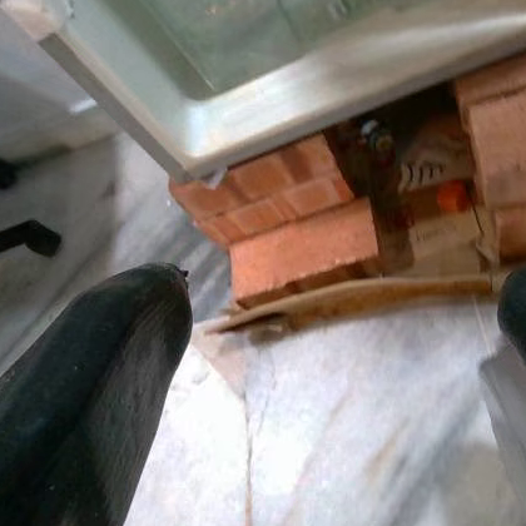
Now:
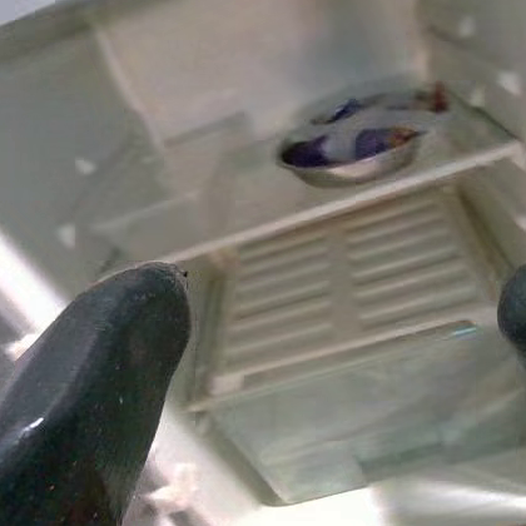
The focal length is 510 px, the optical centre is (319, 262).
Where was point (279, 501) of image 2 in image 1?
[207, 90]
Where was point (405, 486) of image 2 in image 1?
[346, 44]
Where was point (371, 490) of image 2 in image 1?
[306, 60]
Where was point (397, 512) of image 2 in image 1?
[334, 71]
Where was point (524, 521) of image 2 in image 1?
[480, 44]
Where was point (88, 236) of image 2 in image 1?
out of view
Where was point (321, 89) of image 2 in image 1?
out of view
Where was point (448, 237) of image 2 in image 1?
out of view
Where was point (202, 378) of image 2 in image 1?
out of view
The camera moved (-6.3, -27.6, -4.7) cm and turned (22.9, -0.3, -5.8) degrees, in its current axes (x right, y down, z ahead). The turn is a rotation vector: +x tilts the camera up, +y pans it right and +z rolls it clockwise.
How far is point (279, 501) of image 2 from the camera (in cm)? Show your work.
In image 1: (207, 90)
Lens distortion: small
With the camera's turn undone = (207, 90) rotated by (-22.9, 0.3, 5.8) degrees = (223, 290)
Parallax in y = 290 - 501 = -211 px
Pixels from centre = 290 - 262 = 28 px
Depth = (focal length · move down - pixels from centre · move ahead) / parallax = (510 · (-27.6) - 28 · (-4.7)) / (-211) = (-14076 - (-131.6)) / (-211) = -13944.4 / (-211) = 66.1 cm
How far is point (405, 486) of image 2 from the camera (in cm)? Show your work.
In image 1: (346, 44)
Lens distortion: small
With the camera's turn undone = (346, 44) rotated by (-22.9, 0.3, 5.8) degrees = (357, 263)
Parallax in y = 263 - 486 = -223 px
Pixels from centre = 263 - 262 = 1 px
Depth = (focal length · move down - pixels from centre · move ahead) / parallax = (510 · (-27.6) - 1 · (-4.7)) / (-223) = (-14076 - (-4.7)) / (-223) = -14071.3 / (-223) = 63.1 cm
